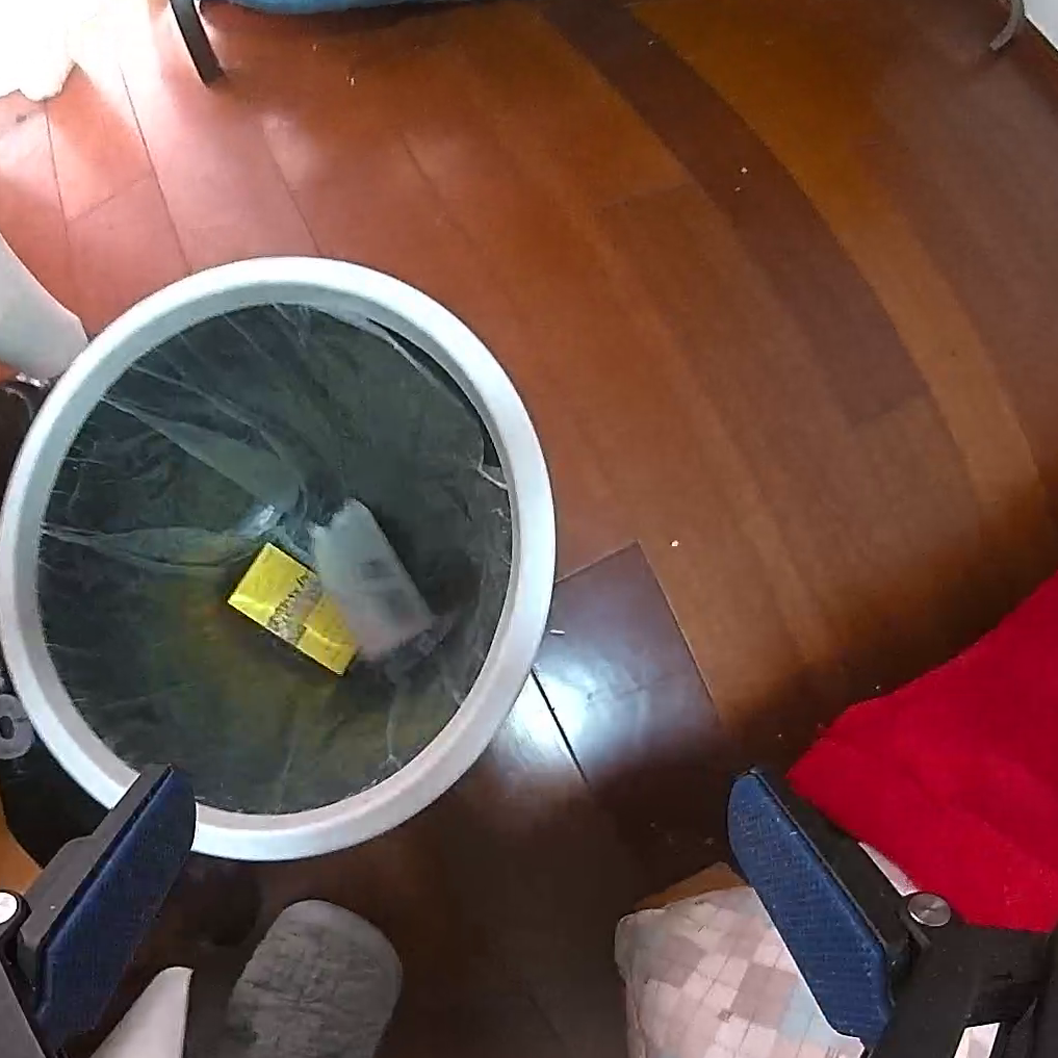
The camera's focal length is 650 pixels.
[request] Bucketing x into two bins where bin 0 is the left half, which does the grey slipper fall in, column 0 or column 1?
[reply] Column 0
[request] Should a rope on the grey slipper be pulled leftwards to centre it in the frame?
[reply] No
